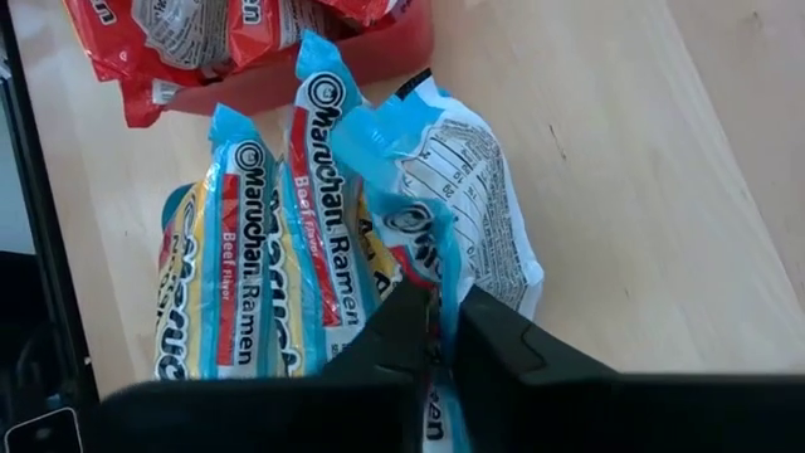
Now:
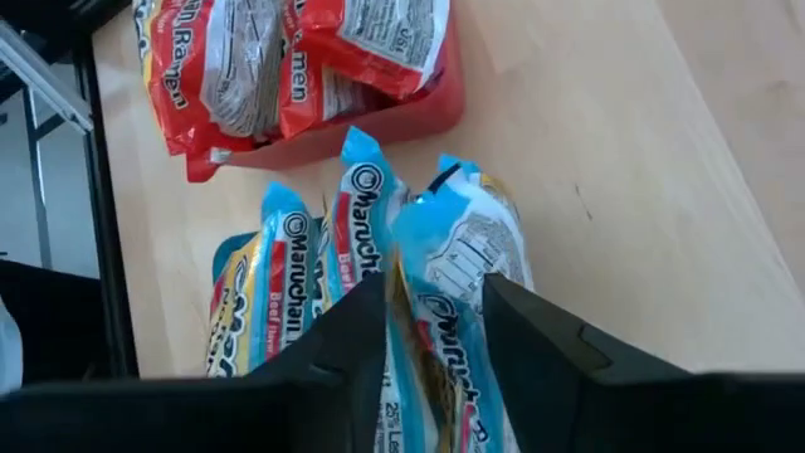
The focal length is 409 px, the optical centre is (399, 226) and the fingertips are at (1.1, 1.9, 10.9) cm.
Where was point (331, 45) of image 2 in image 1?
out of view
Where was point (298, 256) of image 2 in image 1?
[254, 191]
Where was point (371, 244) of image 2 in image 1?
[333, 167]
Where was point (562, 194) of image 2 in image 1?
[537, 136]
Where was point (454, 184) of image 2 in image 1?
[425, 95]
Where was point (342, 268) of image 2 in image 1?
[299, 193]
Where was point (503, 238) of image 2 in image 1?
[484, 144]
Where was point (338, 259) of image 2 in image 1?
[295, 183]
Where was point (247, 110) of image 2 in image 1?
[191, 34]
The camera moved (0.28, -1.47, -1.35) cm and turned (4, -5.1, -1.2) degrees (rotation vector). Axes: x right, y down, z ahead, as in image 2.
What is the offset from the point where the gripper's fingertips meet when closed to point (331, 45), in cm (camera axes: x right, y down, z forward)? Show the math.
Same point in image 1: out of view, so can't triangulate
Estimated depth ≈ 17.9 cm
Right of the camera = (x - centre x) · depth / focal length = (331 - 399) · 17.9 / 409 = -3.0 cm
Down from the camera = (y - centre y) · depth / focal length = (45 - 226) · 17.9 / 409 = -7.9 cm
From the fingertips = (right, down, depth) - fingertips = (-3.0, -7.9, 17.9) - (1.1, 1.9, 10.9) = (-4.1, -9.8, 7.0) cm
Between the fingers? no
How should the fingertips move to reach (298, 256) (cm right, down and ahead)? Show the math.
Same point in image 1: (254, 191)
Lens distortion: small
Corrected for the turn = (254, 191) rotated by (-4, 5.1, 1.2) degrees = (295, 218)
Disparity in y = 218 - 256 = -38 px
Pixels from centre = 218 - 226 = -8 px
Depth = (focal length · move down - pixels from centre · move ahead) / disparity = (409 · (-1.47) - (-8) · (-1.35)) / (-38) = (-601.23 - 10.8) / (-38) = -612.03 / (-38) = 16.1 cm
Right of the camera = (x - centre x) · depth / focal length = (298 - 399) · 16.1 / 409 = -4.0 cm
Down from the camera = (y - centre y) · depth / focal length = (256 - 226) · 16.1 / 409 = 1.2 cm
From the fingertips = (right, down, depth) - fingertips = (-4.0, 1.2, 16.1) - (1.1, 1.9, 10.9) = (-5.1, -0.7, 5.2) cm
Between the fingers? no
